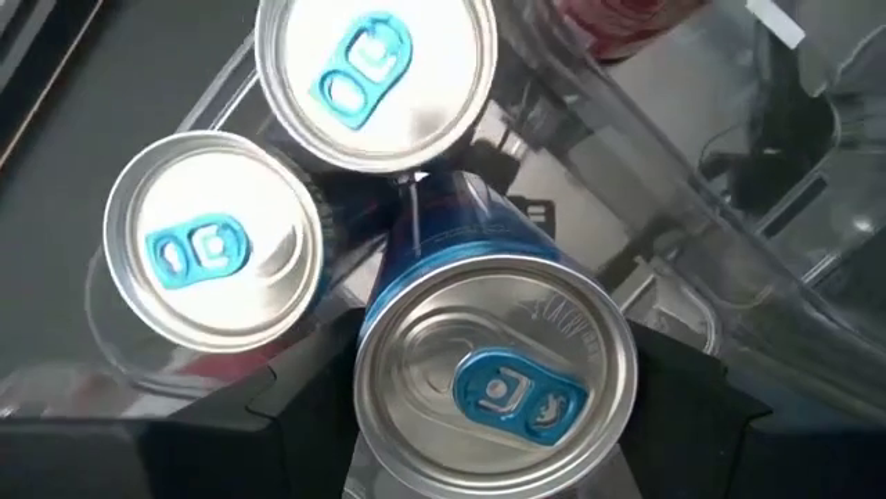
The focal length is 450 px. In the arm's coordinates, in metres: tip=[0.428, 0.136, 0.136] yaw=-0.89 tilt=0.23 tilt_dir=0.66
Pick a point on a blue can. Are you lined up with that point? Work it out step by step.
Blue can: pixel (496, 374)
Where the gripper would land: (488, 333)
Gap right in the picture ≈ -0.002 m
Gap up in the picture ≈ 0.001 m
Picture right, in the arm's axes = (cos(yaw), sin(yaw)) = (cos(-0.89), sin(-0.89)) = (0.629, -0.777)
Picture up, in the arm's axes = (-sin(yaw), cos(yaw)) = (0.777, 0.629)
Move = gap right × picture right + gap up × picture up = -0.002 × (0.629, -0.777) + 0.001 × (0.777, 0.629) = (0.000, 0.002) m
Goal = tip + move = (0.428, 0.136) + (0.000, 0.002) = (0.428, 0.138) m
Length of the move = √(0.000² + 0.002²) = 0.002 m
Lined up (within 0.02 m)? 0.002 < 0.02, so yes
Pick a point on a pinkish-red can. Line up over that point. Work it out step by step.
Pinkish-red can: pixel (619, 25)
Where the gripper would land: (488, 333)
Gap right in the picture ≈ 0.058 m
Gap up in the picture ≈ 0.100 m
Picture right, in the arm's axes = (cos(yaw), sin(yaw)) = (cos(-0.89), sin(-0.89)) = (0.629, -0.777)
Picture up, in the arm's axes = (-sin(yaw), cos(yaw)) = (0.777, 0.629)
Move = gap right × picture right + gap up × picture up = 0.058 × (0.629, -0.777) + 0.100 × (0.777, 0.629) = (0.114, 0.018) m
Goal = tip + move = (0.428, 0.136) + (0.114, 0.018) = (0.542, 0.154) m
Length of the move = √(0.114² + 0.018²) = 0.115 m
Lined up to begin with (within 0.02 m)? 0.115 ≥ 0.02, so no
